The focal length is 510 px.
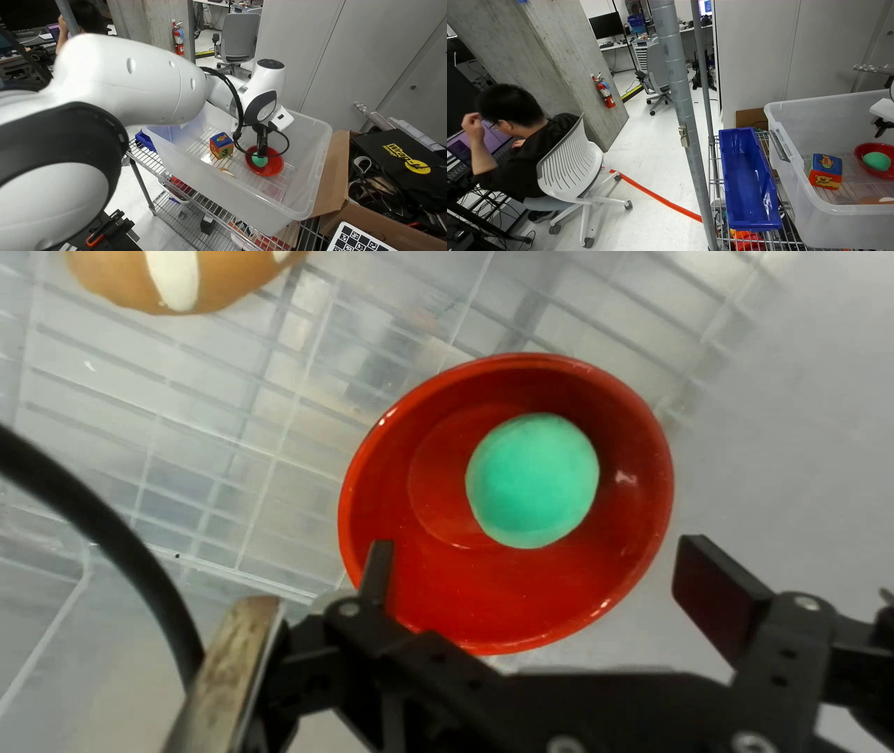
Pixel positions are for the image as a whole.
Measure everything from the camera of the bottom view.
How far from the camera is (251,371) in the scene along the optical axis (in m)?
0.253

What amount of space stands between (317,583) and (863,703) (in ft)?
0.869

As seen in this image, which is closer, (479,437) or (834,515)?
(479,437)

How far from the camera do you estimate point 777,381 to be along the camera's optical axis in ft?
0.942

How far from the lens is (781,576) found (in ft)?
1.157

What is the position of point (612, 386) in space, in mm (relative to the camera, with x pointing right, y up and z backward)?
(75, 54, -234)

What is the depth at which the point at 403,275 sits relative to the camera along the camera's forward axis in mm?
241

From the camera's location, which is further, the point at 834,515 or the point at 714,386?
the point at 834,515

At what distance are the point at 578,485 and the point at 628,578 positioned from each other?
65 mm

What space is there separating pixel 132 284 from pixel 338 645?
160 mm

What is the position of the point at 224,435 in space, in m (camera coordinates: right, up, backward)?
(-0.117, 0.036, -0.267)

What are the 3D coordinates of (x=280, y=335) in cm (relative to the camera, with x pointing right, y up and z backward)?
(-8.1, 8.1, -24.7)

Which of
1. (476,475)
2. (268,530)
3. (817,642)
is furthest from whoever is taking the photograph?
(268,530)

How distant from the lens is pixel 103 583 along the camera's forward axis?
30.0 cm

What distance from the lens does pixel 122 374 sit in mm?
247

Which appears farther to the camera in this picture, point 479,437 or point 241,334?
point 479,437

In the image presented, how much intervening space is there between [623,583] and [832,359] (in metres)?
0.171

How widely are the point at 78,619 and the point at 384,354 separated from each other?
0.807 ft

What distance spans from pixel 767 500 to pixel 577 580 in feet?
0.453

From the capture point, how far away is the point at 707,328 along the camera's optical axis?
10.61 inches

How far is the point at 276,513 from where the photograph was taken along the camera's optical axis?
290 millimetres

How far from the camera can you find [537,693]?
3.39 inches

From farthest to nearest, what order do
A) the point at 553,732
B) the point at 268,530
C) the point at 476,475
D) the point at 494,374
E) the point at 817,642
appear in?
the point at 268,530, the point at 476,475, the point at 494,374, the point at 817,642, the point at 553,732
